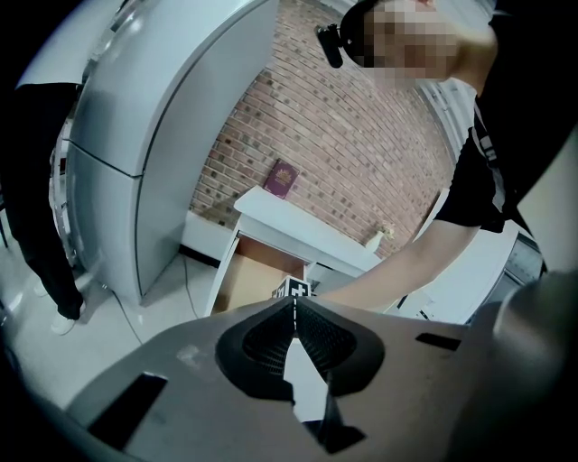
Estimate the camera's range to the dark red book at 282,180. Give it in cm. That's 82 centimeters.
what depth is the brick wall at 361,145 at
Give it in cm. Its depth is about 84 centimeters.
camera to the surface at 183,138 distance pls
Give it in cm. Around 37 centimeters.
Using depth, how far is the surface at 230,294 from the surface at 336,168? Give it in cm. About 96 centimeters, straight-line.
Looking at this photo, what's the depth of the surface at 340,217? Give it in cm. It's roughly 105 centimeters from the lens.
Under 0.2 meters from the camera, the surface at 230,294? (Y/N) N
